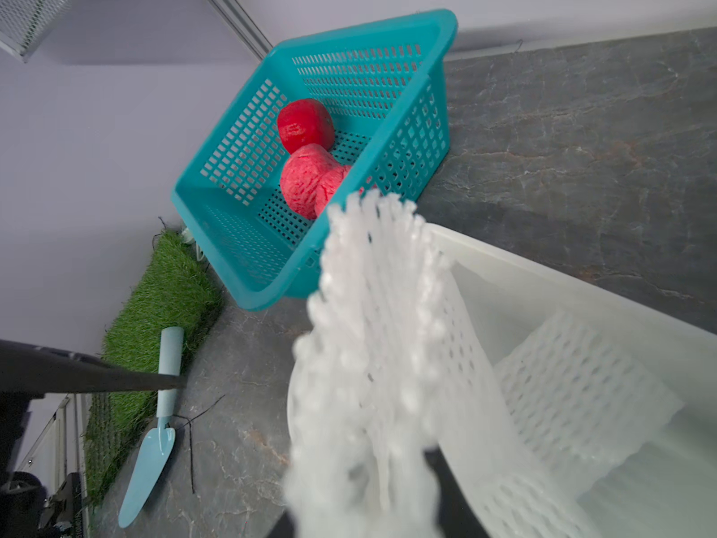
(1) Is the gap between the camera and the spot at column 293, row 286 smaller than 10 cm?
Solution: no
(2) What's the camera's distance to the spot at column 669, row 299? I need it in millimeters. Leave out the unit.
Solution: 164
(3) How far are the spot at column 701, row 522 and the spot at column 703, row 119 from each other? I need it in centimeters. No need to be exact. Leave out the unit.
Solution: 22
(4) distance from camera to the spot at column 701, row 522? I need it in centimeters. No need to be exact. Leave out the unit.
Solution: 13
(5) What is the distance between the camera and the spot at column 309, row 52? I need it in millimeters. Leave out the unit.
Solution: 371
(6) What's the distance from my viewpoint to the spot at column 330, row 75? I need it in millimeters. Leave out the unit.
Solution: 376
